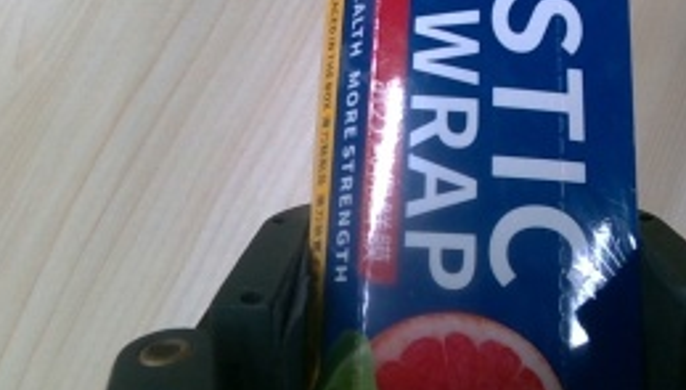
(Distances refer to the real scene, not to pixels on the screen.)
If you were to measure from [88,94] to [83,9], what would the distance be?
0.124ft

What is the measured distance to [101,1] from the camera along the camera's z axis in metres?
0.256

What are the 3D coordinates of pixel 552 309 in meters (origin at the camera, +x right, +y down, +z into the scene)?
(0.026, 0.014, 0.067)

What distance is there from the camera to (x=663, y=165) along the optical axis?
0.731 ft

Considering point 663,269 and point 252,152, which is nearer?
point 663,269

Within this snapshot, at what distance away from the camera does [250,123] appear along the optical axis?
24.1cm

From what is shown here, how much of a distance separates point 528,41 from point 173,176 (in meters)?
0.188

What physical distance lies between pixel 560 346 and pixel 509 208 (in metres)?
0.018

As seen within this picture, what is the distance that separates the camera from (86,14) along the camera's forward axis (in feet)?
0.837

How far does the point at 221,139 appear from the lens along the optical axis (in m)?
0.241

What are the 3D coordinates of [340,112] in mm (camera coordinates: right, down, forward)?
(0, -11, 80)

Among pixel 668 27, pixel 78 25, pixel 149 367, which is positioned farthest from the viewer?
pixel 78 25

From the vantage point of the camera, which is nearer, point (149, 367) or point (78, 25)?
point (149, 367)

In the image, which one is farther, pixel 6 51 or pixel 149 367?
pixel 6 51

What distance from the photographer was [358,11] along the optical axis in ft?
0.270

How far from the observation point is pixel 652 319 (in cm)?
6.6

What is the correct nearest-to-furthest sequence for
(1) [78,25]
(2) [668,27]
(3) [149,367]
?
(3) [149,367] → (2) [668,27] → (1) [78,25]

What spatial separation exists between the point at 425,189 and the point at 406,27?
23 millimetres

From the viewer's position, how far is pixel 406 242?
2.79 inches

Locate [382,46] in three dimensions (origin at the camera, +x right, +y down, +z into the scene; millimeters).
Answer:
(6, -20, 79)

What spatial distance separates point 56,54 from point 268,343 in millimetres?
231

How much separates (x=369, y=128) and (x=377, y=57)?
0.010 m

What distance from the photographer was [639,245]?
71 mm
